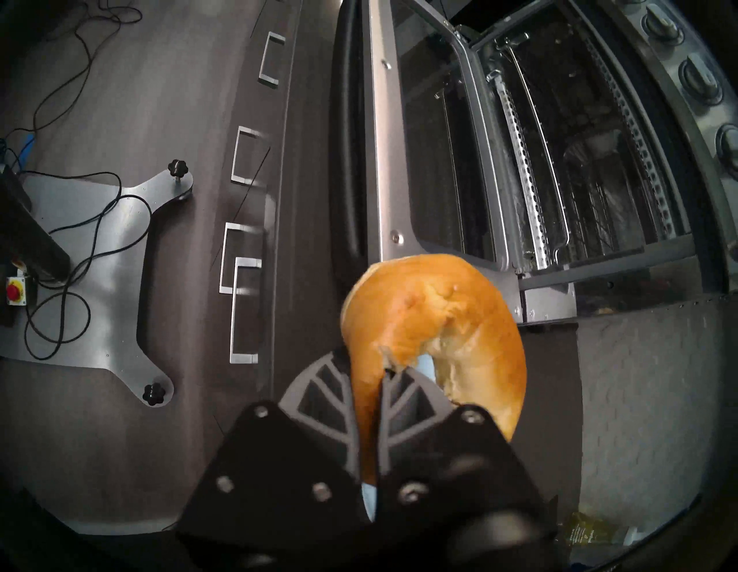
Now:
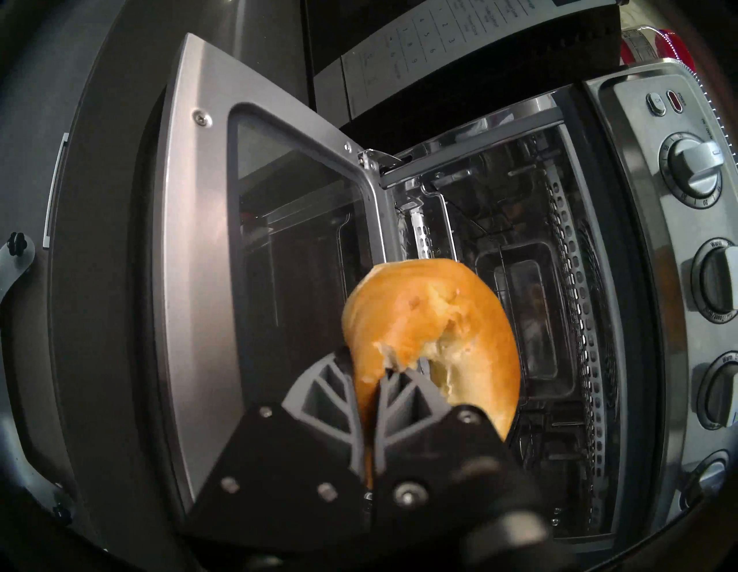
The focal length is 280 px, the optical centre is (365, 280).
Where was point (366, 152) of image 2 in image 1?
[459, 28]
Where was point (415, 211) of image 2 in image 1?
[498, 81]
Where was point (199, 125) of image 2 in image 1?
out of view
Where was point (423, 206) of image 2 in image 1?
[504, 75]
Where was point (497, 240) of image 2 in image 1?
[580, 135]
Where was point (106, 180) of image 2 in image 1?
[321, 19]
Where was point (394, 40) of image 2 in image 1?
out of view
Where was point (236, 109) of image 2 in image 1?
out of view
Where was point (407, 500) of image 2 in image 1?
on the gripper
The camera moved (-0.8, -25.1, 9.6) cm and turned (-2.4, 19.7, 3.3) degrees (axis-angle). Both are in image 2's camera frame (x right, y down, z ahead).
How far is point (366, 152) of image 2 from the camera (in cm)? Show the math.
Match in image 1: (459, 28)
Lens distortion: too large to triangulate
Estimated depth ≈ 23.6 cm
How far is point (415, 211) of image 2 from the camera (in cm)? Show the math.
Match in image 1: (498, 81)
Lens distortion: too large to triangulate
Estimated depth ≈ 32.0 cm
